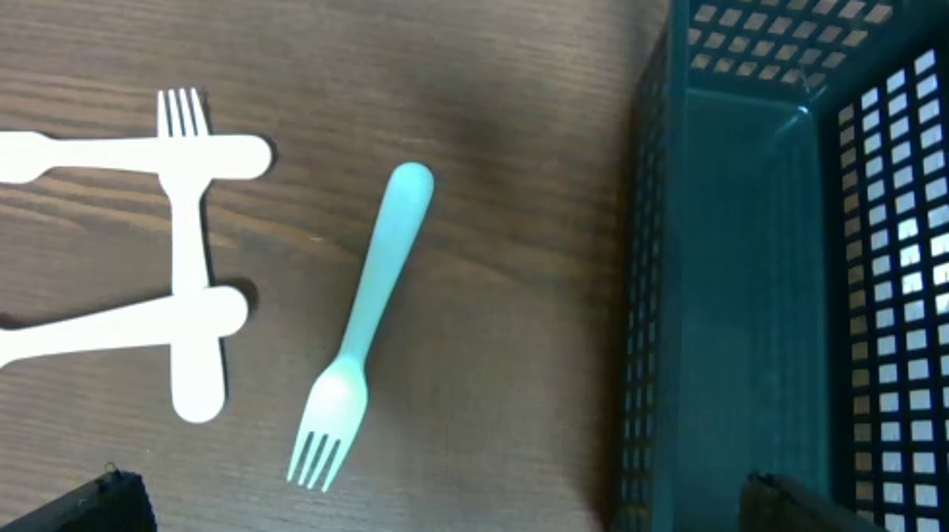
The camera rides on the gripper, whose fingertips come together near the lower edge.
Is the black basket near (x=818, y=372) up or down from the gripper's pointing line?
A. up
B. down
B
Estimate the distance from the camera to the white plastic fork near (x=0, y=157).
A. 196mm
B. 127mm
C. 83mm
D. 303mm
D
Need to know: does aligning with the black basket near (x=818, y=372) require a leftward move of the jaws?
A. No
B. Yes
A
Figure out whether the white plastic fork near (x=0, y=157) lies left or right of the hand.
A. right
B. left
B
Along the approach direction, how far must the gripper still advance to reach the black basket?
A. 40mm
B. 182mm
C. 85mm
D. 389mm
B
